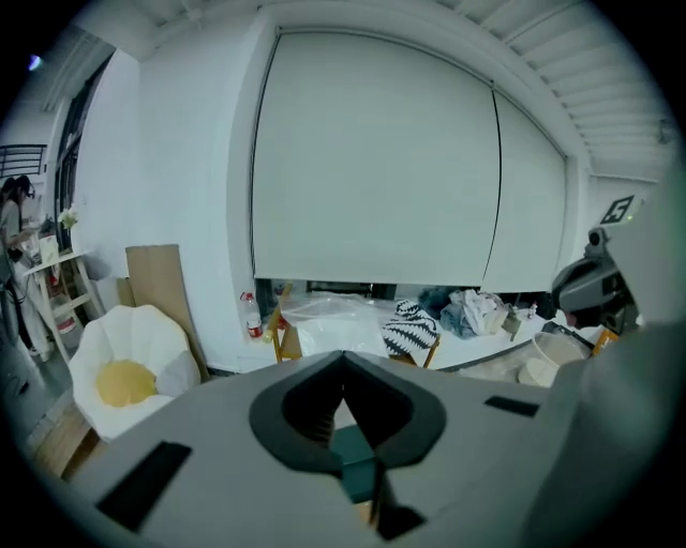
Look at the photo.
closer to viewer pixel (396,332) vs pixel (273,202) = pixel (396,332)
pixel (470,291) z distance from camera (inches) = 44.8
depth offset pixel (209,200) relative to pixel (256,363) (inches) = -13.2
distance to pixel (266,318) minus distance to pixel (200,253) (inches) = 17.6
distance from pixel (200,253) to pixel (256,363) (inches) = 30.6
